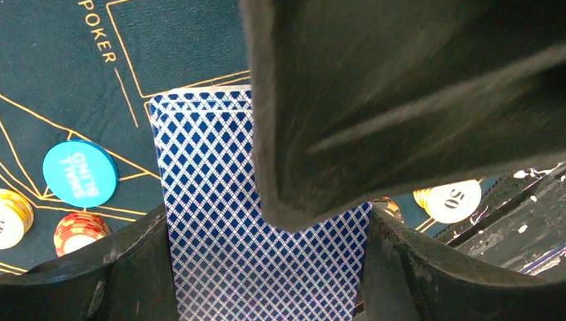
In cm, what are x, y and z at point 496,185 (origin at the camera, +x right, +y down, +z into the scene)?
(16.5, 1.9, 27.8)

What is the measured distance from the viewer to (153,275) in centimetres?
9.7

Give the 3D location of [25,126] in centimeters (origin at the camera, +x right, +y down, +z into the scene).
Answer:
(-17.3, -2.3, 23.6)

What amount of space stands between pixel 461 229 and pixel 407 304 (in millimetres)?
250

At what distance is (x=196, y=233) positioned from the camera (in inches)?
4.23

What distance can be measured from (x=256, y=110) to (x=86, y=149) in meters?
0.22

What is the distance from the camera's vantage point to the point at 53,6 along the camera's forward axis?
20.7 centimetres

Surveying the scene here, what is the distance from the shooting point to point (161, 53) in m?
0.22

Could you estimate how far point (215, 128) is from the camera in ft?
0.31

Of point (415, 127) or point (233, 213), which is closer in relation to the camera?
point (415, 127)

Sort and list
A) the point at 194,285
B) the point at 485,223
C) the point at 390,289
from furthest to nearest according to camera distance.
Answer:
1. the point at 485,223
2. the point at 194,285
3. the point at 390,289

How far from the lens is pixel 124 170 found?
0.830 feet

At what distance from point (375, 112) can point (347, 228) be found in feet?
0.20

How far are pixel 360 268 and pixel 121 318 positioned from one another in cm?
7.5

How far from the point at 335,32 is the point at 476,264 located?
62 millimetres

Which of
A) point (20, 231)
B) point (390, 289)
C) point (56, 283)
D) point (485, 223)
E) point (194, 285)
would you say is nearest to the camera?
point (56, 283)

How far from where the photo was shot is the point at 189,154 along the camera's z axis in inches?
3.84

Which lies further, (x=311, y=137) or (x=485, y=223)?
(x=485, y=223)

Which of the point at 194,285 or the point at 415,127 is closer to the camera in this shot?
the point at 415,127

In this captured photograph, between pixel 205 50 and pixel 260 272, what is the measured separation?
0.518ft

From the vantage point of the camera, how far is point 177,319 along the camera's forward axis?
0.394ft

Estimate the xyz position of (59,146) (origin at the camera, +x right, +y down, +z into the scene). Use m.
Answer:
(-0.151, -0.010, 0.239)

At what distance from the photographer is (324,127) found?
2.59 inches
